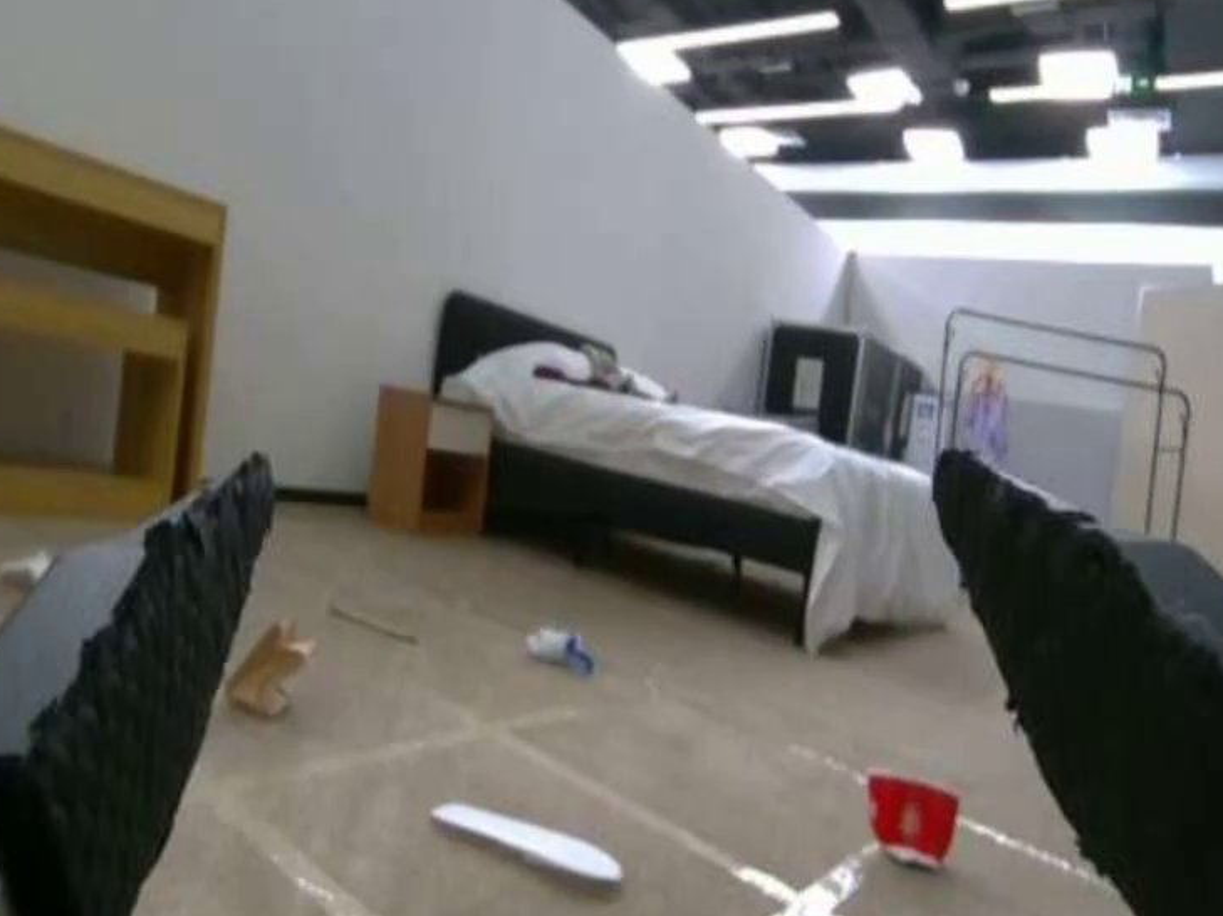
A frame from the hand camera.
check: width of the red wrapper at (911, 812) < 5 cm?
No
Could you estimate how far the red wrapper at (911, 812) is from the camera? Roughly is fine.
The camera depth at the red wrapper at (911, 812) is 127 cm.
